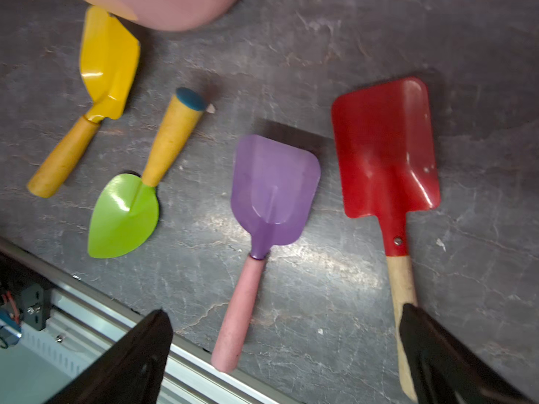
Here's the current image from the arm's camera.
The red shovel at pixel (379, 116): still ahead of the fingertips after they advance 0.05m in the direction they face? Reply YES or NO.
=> YES.
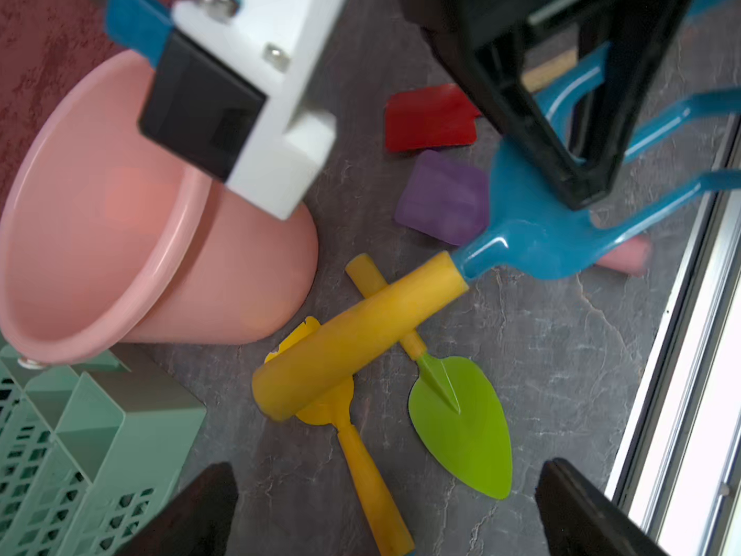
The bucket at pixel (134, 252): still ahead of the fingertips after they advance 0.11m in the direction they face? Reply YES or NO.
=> YES.
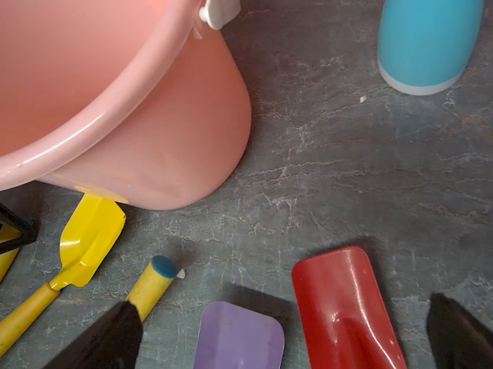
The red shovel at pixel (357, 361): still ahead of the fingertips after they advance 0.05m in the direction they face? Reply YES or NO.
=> YES.
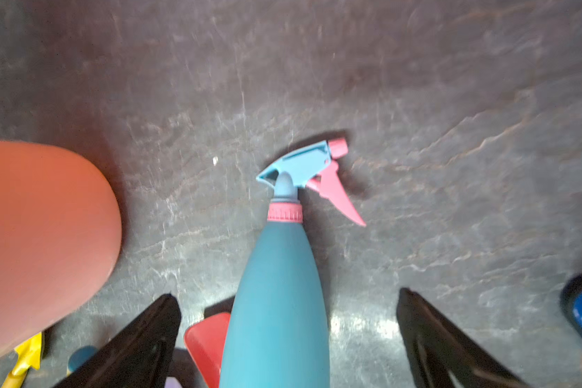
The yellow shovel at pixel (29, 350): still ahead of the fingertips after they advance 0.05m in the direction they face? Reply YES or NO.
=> YES.
